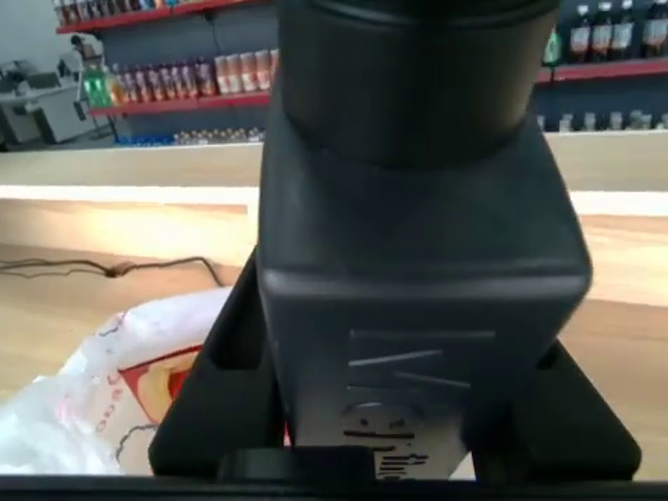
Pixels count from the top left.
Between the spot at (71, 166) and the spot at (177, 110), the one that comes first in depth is the spot at (71, 166).
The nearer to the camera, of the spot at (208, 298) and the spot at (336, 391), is the spot at (336, 391).
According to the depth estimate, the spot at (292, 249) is 5.2 cm from the camera.
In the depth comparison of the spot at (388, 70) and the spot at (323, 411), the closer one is the spot at (388, 70).
